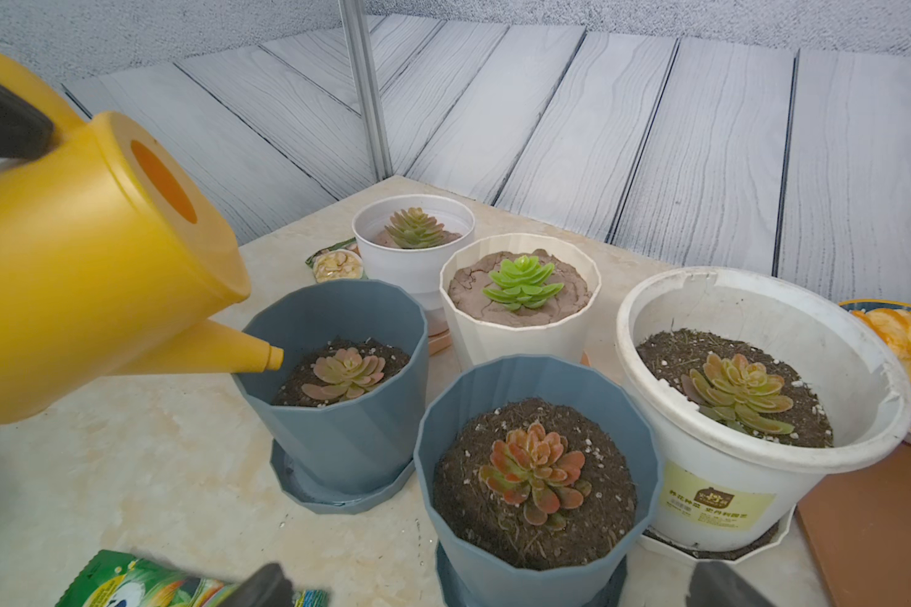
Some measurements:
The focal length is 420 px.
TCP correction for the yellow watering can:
Left by 17 cm and up by 4 cm.
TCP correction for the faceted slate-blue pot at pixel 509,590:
Right by 1 cm and down by 11 cm.
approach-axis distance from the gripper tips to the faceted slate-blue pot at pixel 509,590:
7 cm.
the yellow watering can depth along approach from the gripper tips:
10 cm.
